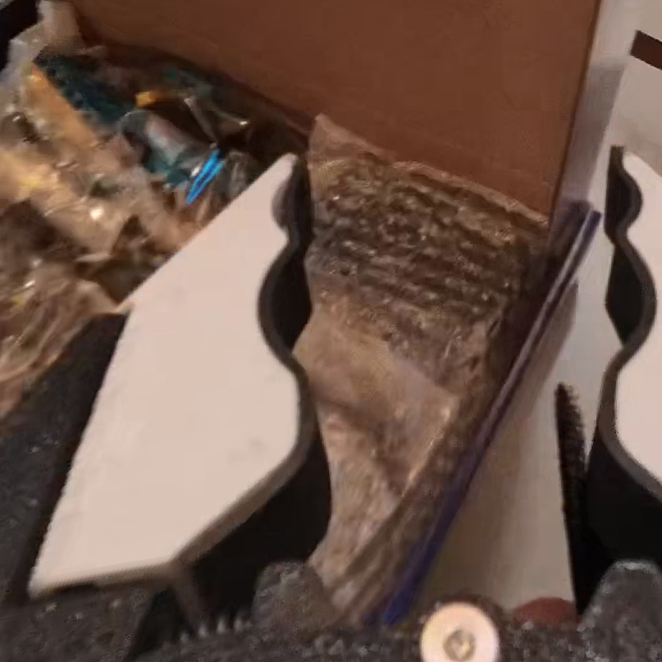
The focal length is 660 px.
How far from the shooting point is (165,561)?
7.0 centimetres

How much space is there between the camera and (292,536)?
0.258ft

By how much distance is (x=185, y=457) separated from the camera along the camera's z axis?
0.079m

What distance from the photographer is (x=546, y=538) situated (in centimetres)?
26.5

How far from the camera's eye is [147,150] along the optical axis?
1.113 ft

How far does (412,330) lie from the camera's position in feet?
0.906

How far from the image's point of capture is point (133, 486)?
3.02 inches

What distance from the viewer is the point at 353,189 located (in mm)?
307
